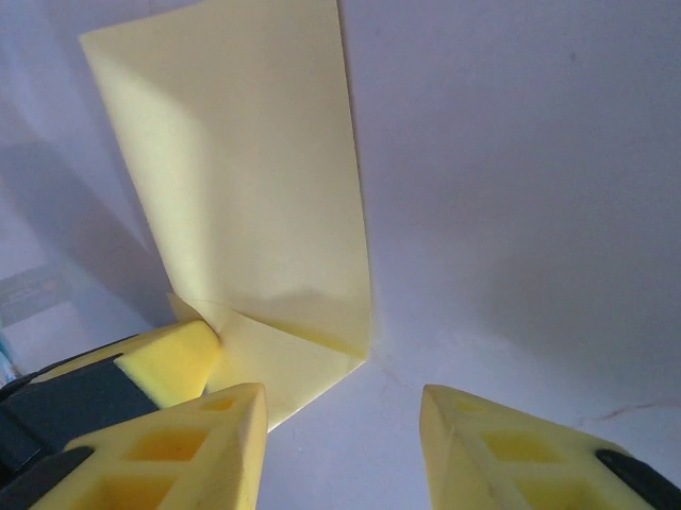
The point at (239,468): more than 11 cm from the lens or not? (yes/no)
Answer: No
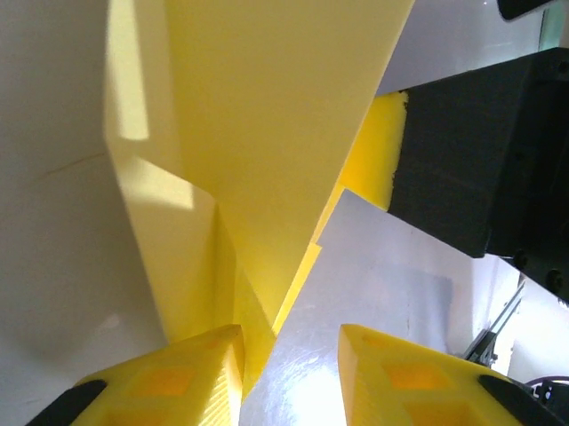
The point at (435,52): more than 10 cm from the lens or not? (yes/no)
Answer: Yes
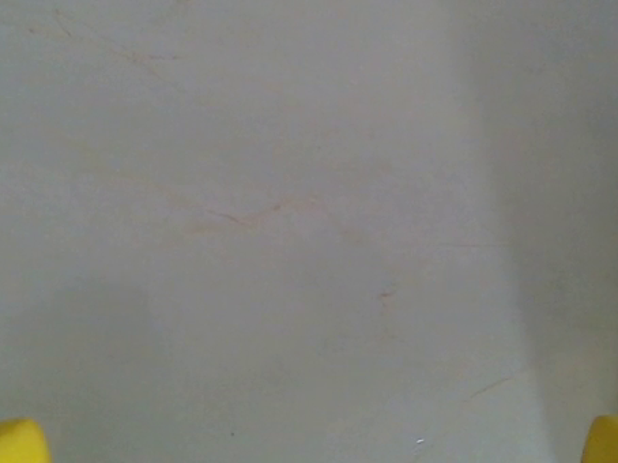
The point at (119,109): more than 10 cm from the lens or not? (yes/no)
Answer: Yes
